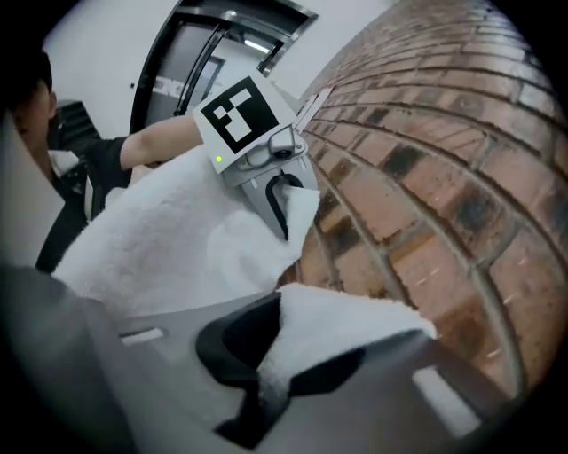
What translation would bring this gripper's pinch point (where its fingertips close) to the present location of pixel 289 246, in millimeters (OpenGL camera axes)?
(14, 25, -84)

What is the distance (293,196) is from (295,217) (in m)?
0.029

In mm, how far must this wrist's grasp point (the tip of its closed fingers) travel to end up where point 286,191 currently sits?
121

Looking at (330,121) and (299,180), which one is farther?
(330,121)

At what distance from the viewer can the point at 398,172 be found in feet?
0.375

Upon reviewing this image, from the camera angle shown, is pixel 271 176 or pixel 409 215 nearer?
pixel 409 215

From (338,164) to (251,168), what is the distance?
0.159 metres

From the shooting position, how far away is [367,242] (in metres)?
0.126

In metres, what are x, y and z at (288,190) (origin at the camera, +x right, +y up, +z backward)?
(0.005, 0.047, -0.172)

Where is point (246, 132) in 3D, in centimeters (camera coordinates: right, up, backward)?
(-3.5, 8.7, -10.6)

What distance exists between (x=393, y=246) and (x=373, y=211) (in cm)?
4.6

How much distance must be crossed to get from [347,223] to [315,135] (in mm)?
347

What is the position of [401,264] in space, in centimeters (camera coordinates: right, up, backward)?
(9.8, -3.2, -8.9)

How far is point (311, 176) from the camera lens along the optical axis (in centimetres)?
15.1

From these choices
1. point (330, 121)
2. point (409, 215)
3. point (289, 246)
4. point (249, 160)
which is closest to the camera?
point (409, 215)

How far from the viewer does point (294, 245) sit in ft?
0.630

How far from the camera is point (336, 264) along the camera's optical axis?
0.499ft

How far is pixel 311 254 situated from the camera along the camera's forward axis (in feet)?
0.650

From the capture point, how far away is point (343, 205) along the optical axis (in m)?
0.176

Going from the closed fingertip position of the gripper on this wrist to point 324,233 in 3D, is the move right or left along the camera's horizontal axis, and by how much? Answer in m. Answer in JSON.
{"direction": "right", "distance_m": 0.065}

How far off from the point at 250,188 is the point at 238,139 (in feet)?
0.189

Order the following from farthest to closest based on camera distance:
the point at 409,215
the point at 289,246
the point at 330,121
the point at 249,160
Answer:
the point at 330,121 > the point at 289,246 > the point at 249,160 > the point at 409,215

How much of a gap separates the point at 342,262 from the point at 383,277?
0.170 ft

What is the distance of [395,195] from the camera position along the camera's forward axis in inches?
4.44

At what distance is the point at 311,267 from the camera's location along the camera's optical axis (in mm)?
188
